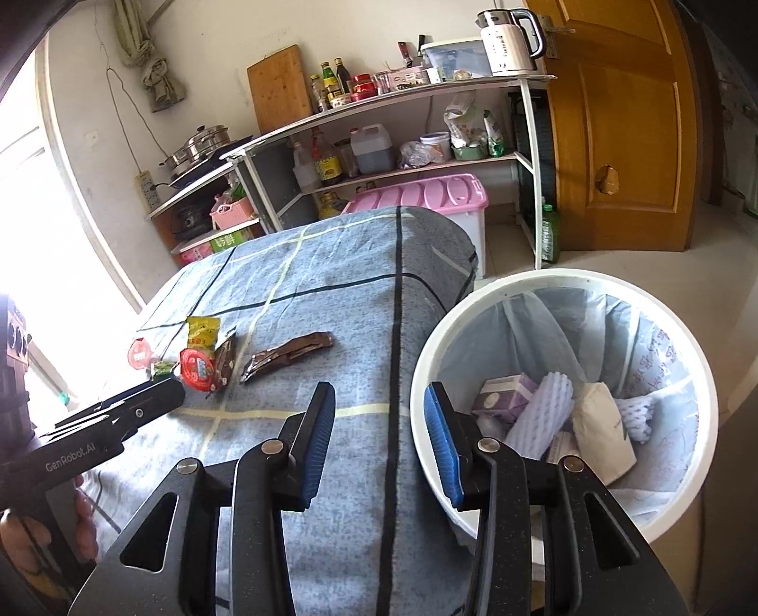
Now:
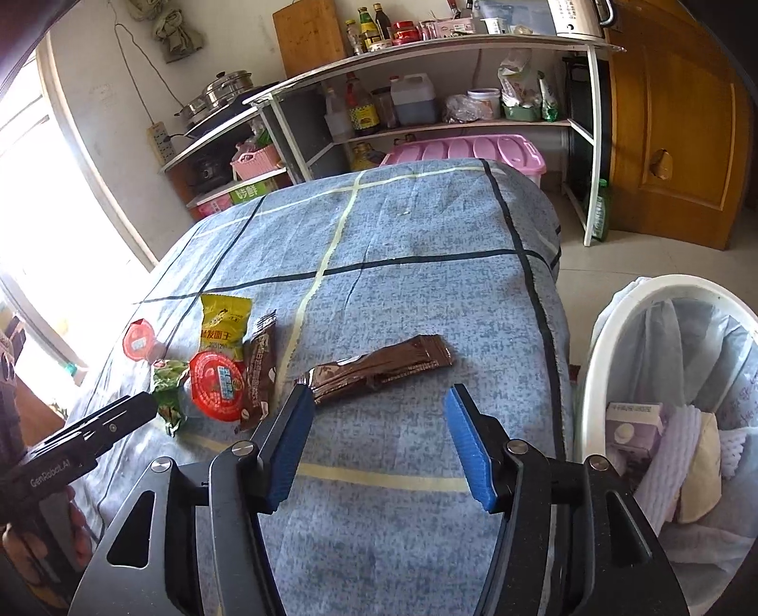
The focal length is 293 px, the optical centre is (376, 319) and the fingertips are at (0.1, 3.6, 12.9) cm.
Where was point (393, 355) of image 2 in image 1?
[297, 342]
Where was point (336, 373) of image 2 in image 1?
[265, 355]
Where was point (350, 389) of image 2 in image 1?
[273, 364]
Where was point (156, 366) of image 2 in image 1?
[155, 364]
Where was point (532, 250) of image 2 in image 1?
[409, 273]
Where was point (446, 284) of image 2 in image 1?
[340, 301]
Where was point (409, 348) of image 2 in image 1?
[307, 338]
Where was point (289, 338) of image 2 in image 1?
[243, 342]
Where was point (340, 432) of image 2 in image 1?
[265, 390]
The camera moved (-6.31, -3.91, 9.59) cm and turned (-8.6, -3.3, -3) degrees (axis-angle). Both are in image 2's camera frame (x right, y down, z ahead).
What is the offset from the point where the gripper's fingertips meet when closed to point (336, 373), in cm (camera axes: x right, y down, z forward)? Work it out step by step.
Match in image 1: (265, 355)
Lens distortion: small
Without the rotation = (265, 355) rotated by (8.6, 3.3, 3) degrees = (284, 305)
Disparity in y = 305 - 373 = -68 px
Pixels from centre = 305 - 319 = -14 px
Depth = (focal length · move down - pixels from centre · move ahead) / disparity = (293 · (-3.91) - (-14) · 9.59) / (-68) = (-1145.63 - (-134.26)) / (-68) = -1011.37 / (-68) = 14.9 cm
Right of the camera = (x - centre x) · depth / focal length = (336 - 376) · 14.9 / 293 = -2.0 cm
Down from the camera = (y - centre y) · depth / focal length = (373 - 319) · 14.9 / 293 = 2.7 cm
From the fingertips = (right, down, depth) - fingertips = (-2.0, 2.7, 14.9) - (0.1, 3.6, 12.9) = (-2.1, -0.9, 2.0) cm
Between the fingers? no
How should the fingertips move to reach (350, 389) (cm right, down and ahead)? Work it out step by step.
Match in image 1: (273, 364)
Lens distortion: small
Without the rotation = (273, 364) rotated by (8.6, 3.3, 3) degrees = (292, 314)
Disparity in y = 314 - 389 = -75 px
Pixels from centre = 314 - 319 = -5 px
Depth = (focal length · move down - pixels from centre · move ahead) / disparity = (293 · (-3.91) - (-5) · 9.59) / (-75) = (-1145.63 - (-47.95)) / (-75) = -1097.68 / (-75) = 14.6 cm
Right of the camera = (x - centre x) · depth / focal length = (350 - 376) · 14.6 / 293 = -1.3 cm
Down from the camera = (y - centre y) · depth / focal length = (389 - 319) · 14.6 / 293 = 3.5 cm
From the fingertips = (right, down, depth) - fingertips = (-1.3, 3.5, 14.6) - (0.1, 3.6, 12.9) = (-1.4, -0.1, 1.7) cm
Between the fingers? no
